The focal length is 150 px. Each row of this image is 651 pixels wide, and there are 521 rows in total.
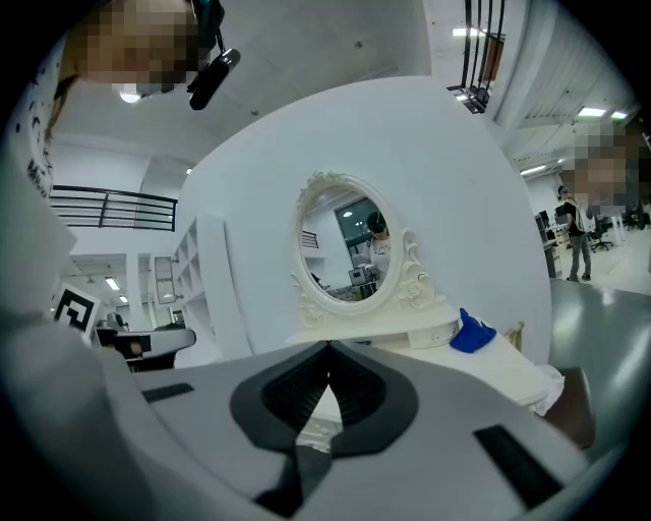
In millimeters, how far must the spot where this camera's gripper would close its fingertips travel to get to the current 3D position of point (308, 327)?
731

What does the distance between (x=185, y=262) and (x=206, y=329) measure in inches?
30.50

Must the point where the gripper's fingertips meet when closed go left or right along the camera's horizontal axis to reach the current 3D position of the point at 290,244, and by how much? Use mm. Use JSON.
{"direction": "left", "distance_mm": 194}

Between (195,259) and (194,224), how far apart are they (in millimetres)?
314

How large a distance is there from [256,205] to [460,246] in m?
1.191

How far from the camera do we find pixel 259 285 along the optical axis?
0.994 metres

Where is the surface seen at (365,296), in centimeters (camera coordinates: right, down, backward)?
(17.0, 14.4, -66.3)

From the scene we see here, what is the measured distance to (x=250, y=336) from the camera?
108.3cm

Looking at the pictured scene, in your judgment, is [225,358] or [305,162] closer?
[305,162]

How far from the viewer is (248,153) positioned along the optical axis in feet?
3.568

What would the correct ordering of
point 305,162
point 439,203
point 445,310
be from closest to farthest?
point 445,310 → point 439,203 → point 305,162

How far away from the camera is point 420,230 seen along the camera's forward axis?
54.5 centimetres

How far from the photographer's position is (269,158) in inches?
37.44

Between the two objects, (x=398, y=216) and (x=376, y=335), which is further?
(x=398, y=216)

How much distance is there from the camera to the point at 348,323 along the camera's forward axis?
2.207ft

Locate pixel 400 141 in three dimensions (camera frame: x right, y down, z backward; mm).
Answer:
(338, -568, -563)

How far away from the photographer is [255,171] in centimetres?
102.1

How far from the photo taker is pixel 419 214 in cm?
54.5

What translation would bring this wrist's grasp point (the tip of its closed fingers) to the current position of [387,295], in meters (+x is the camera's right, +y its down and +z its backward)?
(0.251, 0.075, -0.492)

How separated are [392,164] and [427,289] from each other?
55.4 centimetres

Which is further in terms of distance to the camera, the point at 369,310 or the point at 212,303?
the point at 212,303

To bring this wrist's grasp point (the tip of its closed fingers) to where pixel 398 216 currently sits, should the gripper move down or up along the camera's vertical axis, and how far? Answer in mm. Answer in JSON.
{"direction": "up", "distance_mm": 250}

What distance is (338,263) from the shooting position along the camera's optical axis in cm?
72.8

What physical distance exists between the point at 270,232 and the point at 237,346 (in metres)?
0.913

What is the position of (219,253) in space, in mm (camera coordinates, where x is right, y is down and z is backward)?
(-901, -87, -1127)

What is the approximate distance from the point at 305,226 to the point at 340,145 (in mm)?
481

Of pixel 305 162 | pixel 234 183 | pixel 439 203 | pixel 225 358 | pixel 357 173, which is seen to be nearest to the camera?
pixel 439 203
